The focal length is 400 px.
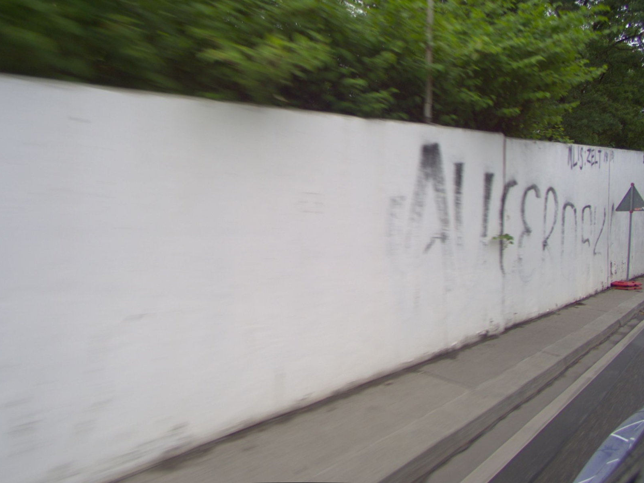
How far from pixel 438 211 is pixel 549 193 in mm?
3933

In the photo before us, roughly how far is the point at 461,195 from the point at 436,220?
2.11ft

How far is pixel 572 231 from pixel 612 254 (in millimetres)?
4531

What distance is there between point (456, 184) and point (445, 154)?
15.8 inches

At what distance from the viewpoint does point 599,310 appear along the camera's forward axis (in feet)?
25.9

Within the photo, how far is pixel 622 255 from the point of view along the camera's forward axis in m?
13.0

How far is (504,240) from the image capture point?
19.8ft

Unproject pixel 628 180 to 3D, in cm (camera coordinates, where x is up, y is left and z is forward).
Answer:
(193, -1007, 1364)

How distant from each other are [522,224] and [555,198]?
1.76 m

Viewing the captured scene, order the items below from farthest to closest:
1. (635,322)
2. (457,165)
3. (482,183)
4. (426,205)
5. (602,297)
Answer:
(602,297) > (635,322) > (482,183) > (457,165) > (426,205)

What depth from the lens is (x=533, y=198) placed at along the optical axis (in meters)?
6.84

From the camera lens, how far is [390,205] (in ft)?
13.2

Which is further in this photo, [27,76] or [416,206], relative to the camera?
[416,206]

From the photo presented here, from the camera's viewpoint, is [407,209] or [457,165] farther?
[457,165]

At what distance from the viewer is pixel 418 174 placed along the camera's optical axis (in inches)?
172

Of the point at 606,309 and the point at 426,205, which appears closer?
the point at 426,205

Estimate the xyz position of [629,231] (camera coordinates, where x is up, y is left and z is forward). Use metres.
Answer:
(0.34, -10.27, 13.88)

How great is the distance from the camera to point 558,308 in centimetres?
788

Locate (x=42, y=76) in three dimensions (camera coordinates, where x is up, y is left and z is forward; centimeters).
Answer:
(81, 143, 197)

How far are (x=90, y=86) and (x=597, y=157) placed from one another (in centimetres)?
1148

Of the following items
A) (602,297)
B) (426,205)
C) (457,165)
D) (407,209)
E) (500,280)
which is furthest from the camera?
(602,297)

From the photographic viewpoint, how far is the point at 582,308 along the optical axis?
815cm

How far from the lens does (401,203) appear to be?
418cm
